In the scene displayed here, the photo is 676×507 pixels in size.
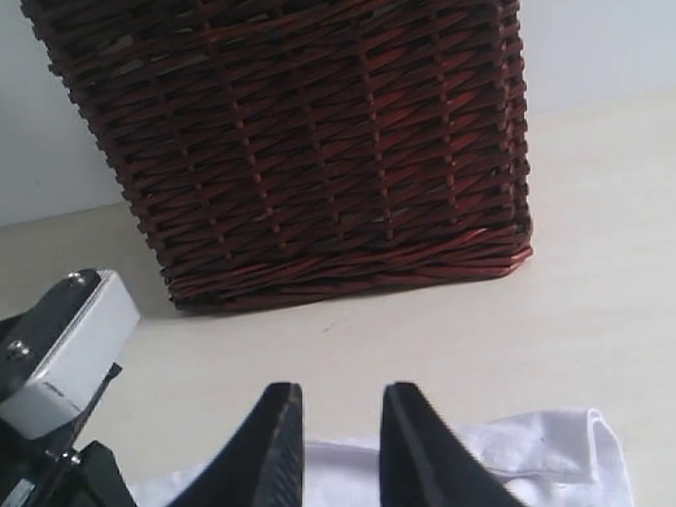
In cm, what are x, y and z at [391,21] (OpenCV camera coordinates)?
(3.0, -13.3, 36.6)

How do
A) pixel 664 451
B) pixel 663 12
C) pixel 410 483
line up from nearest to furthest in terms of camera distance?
pixel 410 483, pixel 664 451, pixel 663 12

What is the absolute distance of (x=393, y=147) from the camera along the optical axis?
41.2 centimetres

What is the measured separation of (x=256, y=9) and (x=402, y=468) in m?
0.326

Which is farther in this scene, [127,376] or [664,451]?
[127,376]

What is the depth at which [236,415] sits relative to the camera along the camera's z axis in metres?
0.403

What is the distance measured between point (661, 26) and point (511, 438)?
481 mm

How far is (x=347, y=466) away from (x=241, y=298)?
177 mm

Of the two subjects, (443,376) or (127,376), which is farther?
(127,376)

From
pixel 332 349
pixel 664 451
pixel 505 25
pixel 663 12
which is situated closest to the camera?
pixel 664 451

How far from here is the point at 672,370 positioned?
357 millimetres

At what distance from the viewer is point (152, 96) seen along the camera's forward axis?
0.401 meters

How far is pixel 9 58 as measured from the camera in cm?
65.6

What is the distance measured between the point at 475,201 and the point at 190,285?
22.1 cm

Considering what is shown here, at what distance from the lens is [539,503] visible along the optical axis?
0.310m

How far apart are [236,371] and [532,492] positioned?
20.8 centimetres

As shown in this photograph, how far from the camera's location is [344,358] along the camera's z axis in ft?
1.396

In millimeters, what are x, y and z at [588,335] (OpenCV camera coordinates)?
(154, 50, 395)

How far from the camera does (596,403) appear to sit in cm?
35.0

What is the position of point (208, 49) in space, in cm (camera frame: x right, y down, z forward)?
(-7.6, -12.0, 37.8)

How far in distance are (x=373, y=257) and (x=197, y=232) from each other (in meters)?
0.127

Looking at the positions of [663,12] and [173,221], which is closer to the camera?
[173,221]

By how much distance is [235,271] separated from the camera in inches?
18.70
